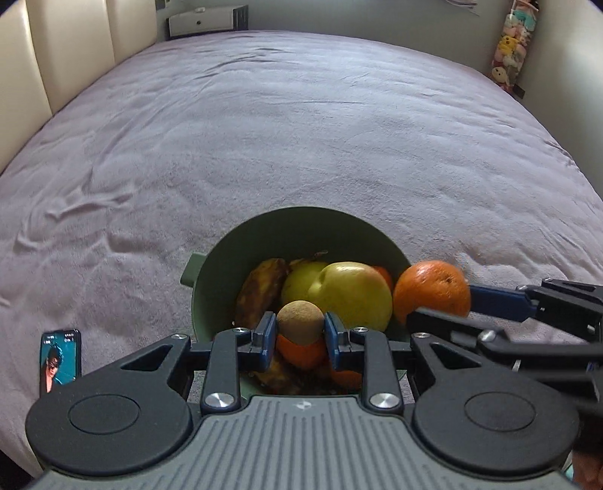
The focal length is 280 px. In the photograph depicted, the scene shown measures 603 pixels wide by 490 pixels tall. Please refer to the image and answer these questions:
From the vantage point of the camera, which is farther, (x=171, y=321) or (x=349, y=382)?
(x=171, y=321)

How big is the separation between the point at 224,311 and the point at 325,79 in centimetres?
72.0

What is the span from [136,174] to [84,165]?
169 millimetres

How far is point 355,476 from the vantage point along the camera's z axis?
1.52 inches

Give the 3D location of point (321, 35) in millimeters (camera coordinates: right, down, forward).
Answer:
(97, -1134, 1153)

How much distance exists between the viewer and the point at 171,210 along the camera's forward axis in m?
0.365

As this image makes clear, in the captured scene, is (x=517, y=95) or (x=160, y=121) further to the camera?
(x=517, y=95)

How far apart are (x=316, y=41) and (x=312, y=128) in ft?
2.922

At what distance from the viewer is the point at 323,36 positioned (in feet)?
3.672

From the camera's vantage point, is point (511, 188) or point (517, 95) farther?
point (517, 95)

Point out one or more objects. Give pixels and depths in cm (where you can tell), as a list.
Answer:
- small brown fruit [300, 323]: 13.9 cm
- phone [61, 359]
- browned banana [260, 286]: 27.3 cm
- green bowl [301, 230]: 28.6 cm

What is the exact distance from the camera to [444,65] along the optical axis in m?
1.035

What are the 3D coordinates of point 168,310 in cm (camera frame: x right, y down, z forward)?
(-14.8, 6.6, 28.1)

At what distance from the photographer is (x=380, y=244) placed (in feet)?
0.879

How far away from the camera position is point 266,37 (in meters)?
1.057

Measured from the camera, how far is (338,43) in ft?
3.388

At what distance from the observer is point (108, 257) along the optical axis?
31.2cm

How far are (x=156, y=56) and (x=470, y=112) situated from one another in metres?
1.289
